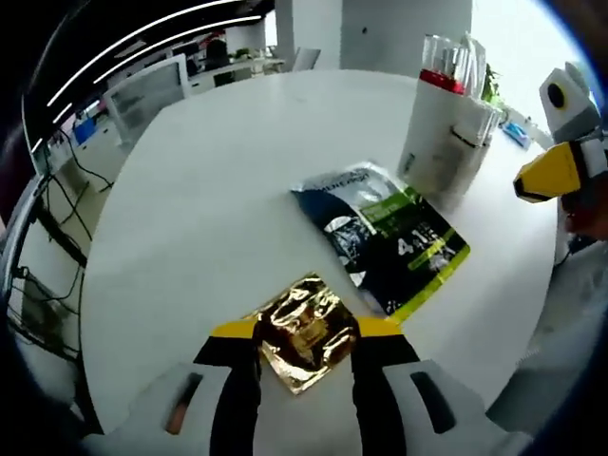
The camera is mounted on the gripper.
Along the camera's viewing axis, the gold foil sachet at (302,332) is 117 millimeters out.
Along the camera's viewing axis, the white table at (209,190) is 207 millimeters out.
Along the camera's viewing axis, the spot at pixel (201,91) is 1519 millimeters out.
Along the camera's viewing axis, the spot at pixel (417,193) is 186 millimeters out.
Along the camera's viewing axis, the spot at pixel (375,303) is 126 millimeters out.
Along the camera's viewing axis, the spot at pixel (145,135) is 397 millimeters out.
